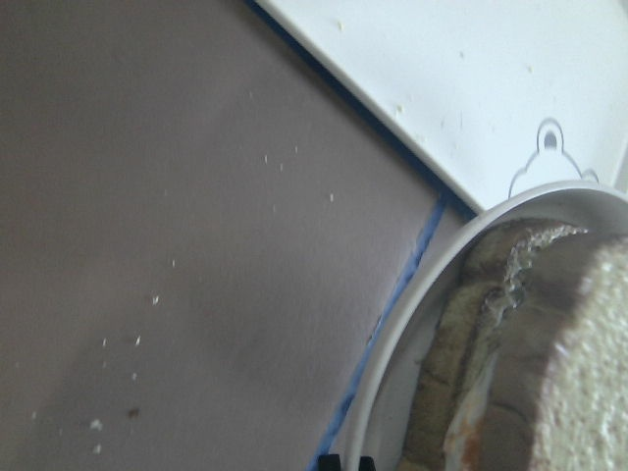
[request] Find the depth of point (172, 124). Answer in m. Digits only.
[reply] 0.215
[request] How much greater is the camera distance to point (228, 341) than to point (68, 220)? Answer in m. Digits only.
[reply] 0.039
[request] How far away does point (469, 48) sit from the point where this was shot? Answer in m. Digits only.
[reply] 0.309
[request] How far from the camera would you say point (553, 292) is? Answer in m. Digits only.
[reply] 0.140
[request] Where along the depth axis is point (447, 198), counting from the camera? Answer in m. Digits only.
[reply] 0.308
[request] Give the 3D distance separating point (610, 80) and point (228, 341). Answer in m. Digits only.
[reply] 0.399
